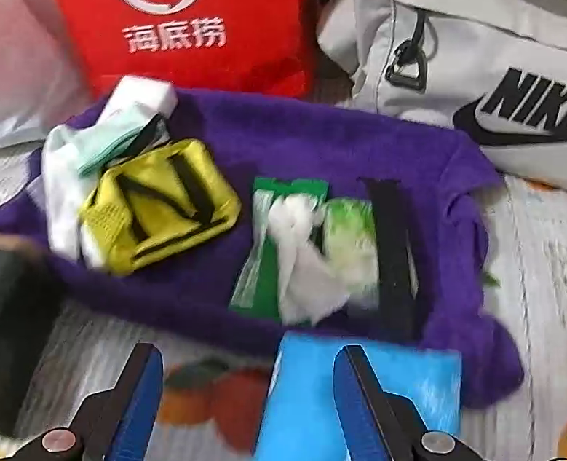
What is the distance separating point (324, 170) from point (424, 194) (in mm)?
82

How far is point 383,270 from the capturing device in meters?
0.26

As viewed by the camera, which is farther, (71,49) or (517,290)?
(71,49)

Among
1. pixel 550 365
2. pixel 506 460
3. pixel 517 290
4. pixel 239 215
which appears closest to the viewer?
pixel 506 460

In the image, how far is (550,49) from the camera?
0.27 meters

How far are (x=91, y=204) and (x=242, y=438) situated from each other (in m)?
0.18

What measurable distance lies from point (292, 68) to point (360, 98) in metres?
0.07

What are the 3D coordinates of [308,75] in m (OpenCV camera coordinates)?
(0.025, -0.143, 0.396)

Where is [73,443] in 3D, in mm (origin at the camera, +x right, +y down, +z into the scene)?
(-39, 40, 70)

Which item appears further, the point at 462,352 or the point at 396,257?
the point at 396,257

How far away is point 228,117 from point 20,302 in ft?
0.78

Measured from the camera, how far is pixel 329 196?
0.34 metres

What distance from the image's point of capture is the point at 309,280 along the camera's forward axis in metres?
0.26

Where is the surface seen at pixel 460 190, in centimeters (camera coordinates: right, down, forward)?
(12.4, -2.8, 29.6)

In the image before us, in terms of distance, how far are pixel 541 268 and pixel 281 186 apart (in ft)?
0.68

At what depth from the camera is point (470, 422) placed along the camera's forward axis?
0.730 ft

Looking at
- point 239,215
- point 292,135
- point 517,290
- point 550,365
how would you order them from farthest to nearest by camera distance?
1. point 292,135
2. point 239,215
3. point 517,290
4. point 550,365

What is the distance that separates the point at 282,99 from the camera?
0.38m

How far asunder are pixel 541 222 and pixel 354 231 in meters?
0.17

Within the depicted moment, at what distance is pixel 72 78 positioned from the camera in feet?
1.39

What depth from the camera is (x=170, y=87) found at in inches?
14.71

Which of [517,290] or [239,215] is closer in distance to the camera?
[517,290]

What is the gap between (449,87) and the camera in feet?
1.03
